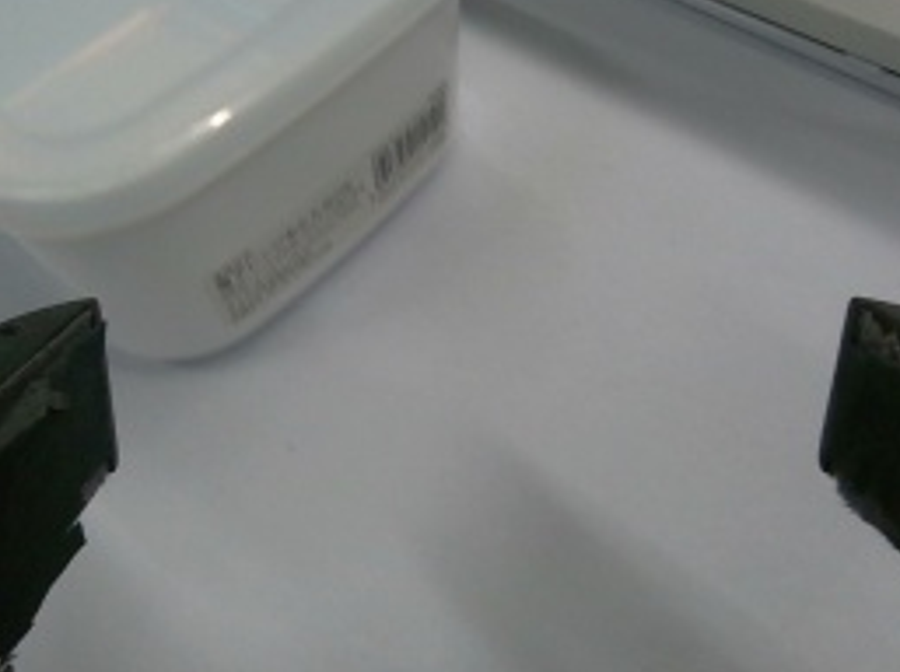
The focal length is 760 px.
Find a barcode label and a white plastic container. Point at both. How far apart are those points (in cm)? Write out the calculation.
Barcode label: at (260, 274), depth ≈ 15.6 cm
White plastic container: at (260, 54), depth ≈ 12.7 cm
Gap in the image plane ≈ 3.7 cm
Depth gap = 15.6 - 12.7 = 2.9 cm
Straight-line distance = sqrt(gap in the image plane^2 + depth gap^2) = sqrt(3.7^2 + 2.9^2) = 4.7 cm
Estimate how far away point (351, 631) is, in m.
0.14
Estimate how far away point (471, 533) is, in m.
0.14
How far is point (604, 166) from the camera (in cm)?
19.2
